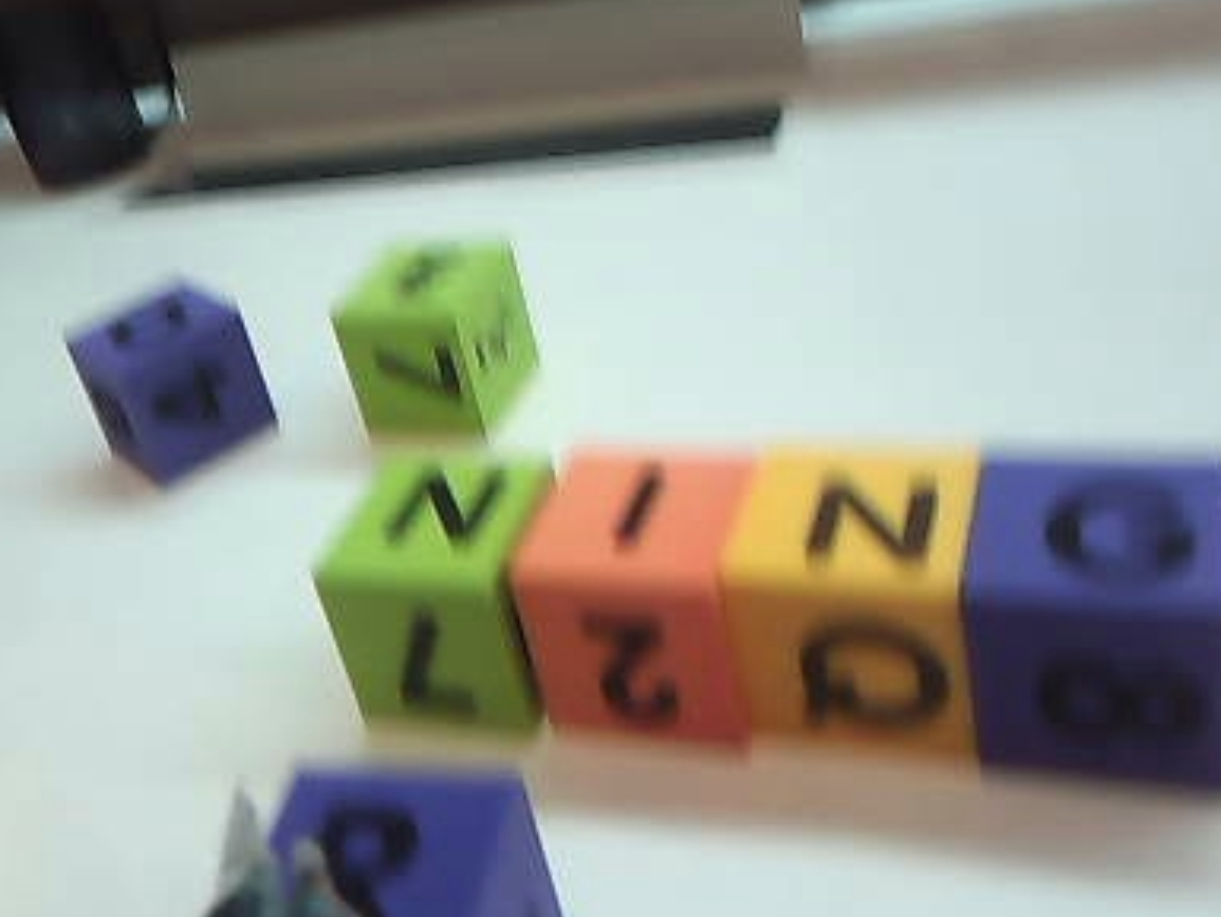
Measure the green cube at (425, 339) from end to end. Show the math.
Real span ≈ 7.1 cm
Edge pixels: (341, 344), (531, 335)
Span in pixels = sqrt((531 - 341)^2 + (344 - 335)^2) = 190 px
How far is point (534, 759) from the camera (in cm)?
36.3
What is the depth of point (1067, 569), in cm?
29.9
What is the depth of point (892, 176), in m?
0.595
